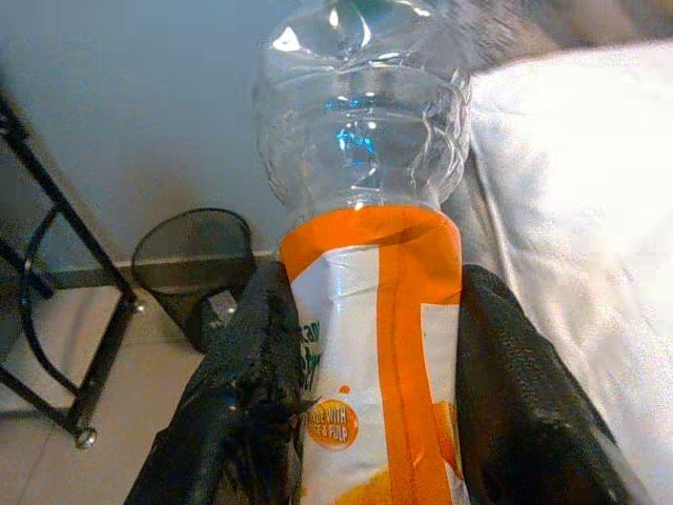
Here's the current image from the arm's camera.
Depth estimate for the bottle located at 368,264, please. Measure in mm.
73

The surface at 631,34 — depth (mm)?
492

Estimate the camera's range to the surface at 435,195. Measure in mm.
89

